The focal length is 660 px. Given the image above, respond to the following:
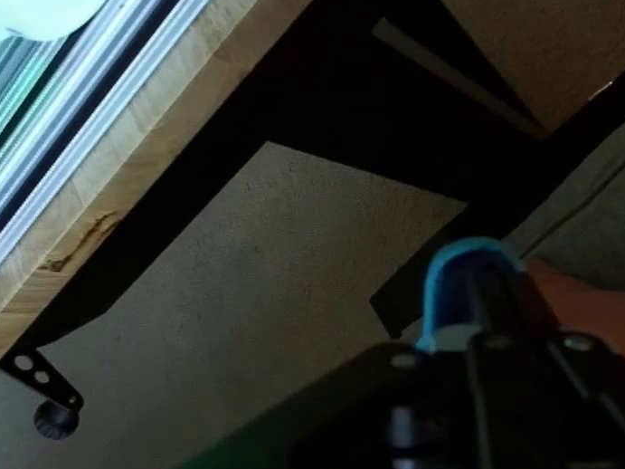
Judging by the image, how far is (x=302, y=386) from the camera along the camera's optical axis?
122.4cm

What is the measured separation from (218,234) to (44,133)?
101.1cm

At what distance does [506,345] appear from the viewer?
0.123m

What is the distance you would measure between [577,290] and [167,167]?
292mm

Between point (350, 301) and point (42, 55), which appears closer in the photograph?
point (42, 55)

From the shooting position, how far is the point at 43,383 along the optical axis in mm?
557

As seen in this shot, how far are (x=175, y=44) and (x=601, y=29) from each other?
0.796 metres

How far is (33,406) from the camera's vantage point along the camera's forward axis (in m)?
1.745

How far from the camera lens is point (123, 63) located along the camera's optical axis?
0.363m

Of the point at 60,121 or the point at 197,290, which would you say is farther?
the point at 197,290

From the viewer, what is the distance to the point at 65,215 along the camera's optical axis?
1.366 ft

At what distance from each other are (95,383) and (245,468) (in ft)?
5.303

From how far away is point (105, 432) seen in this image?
5.126 ft

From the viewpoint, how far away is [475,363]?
116 millimetres

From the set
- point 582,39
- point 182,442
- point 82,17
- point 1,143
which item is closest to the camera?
point 82,17

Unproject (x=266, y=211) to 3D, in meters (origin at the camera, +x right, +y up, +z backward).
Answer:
(-0.088, 0.045, -1.314)

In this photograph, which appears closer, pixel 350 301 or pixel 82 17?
pixel 82 17

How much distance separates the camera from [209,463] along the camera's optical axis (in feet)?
0.311

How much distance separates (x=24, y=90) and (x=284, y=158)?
0.921 metres

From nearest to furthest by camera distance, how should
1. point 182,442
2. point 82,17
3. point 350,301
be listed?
1. point 82,17
2. point 350,301
3. point 182,442

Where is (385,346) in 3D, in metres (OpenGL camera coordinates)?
(0.014, -0.021, -0.121)

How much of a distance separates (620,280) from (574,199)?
81 millimetres

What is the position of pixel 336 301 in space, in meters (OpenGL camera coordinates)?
(0.045, -0.122, -1.189)
